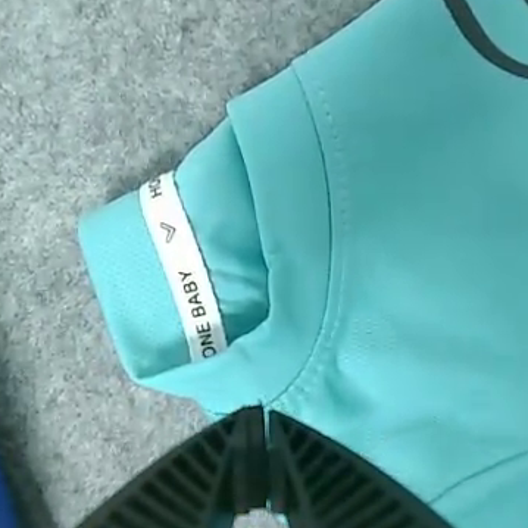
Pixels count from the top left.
From one end to the other, the label at (186, 289) is roughly 5 cm.
The real-world width of the label at (186, 289) is close to 1 cm.
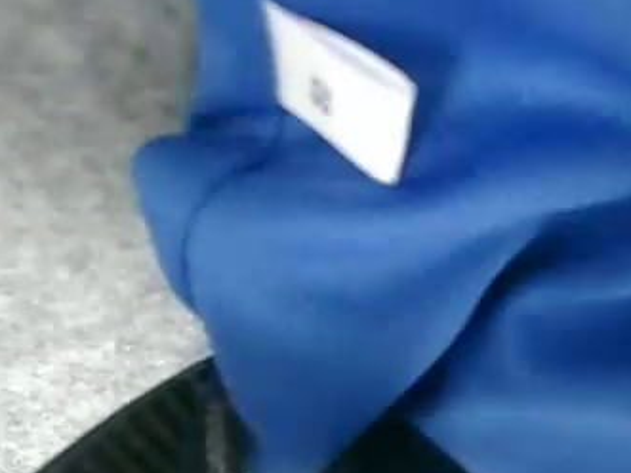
From one end to the other, the white label at (338, 90) is roughly 2 cm.
